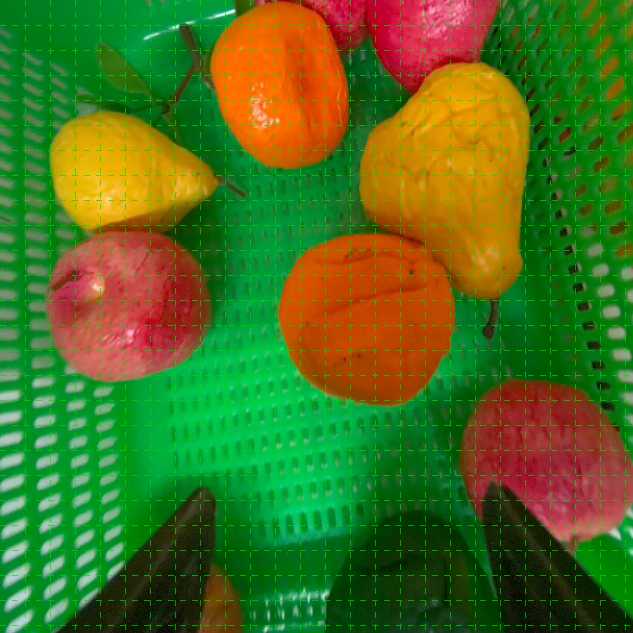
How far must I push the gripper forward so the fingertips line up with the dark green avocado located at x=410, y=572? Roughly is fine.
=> approx. 7 millimeters
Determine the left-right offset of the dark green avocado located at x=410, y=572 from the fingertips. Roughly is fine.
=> 20 millimeters right
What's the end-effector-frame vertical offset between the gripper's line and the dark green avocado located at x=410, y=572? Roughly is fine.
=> 40 millimeters down
